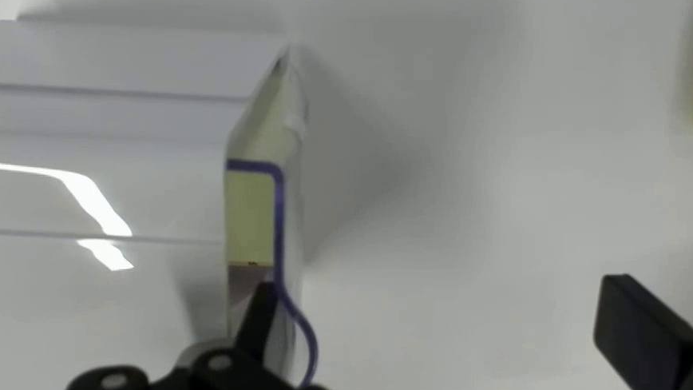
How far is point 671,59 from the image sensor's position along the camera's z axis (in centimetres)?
23.3

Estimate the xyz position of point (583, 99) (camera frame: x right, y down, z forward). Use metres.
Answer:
(0.095, -0.038, 0.240)

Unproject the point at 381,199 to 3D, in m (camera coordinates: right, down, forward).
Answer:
(0.015, 0.002, 0.260)

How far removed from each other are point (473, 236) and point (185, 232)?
0.570 feet

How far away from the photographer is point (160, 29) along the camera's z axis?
233 millimetres

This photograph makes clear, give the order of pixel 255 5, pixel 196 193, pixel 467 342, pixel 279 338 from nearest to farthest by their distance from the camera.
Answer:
pixel 196 193 → pixel 279 338 → pixel 255 5 → pixel 467 342

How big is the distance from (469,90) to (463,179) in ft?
0.127

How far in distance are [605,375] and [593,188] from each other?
106mm

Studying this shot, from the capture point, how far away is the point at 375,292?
0.918 ft

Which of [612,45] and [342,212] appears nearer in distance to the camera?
[612,45]

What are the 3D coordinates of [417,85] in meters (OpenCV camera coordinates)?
(0.028, -0.044, 0.240)

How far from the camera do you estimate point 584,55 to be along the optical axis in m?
0.233

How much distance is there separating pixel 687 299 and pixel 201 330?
9.59 inches

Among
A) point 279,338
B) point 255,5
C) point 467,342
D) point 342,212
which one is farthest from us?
point 467,342

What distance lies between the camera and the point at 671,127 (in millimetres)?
244

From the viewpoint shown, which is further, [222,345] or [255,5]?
[255,5]

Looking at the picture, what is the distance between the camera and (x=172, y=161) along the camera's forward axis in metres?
0.121

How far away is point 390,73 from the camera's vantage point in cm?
23.8

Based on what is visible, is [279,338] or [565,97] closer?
[279,338]

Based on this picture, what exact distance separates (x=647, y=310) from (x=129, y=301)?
117mm

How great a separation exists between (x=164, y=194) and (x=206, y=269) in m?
0.018

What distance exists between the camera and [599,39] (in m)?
0.231

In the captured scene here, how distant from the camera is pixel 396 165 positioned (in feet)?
0.832
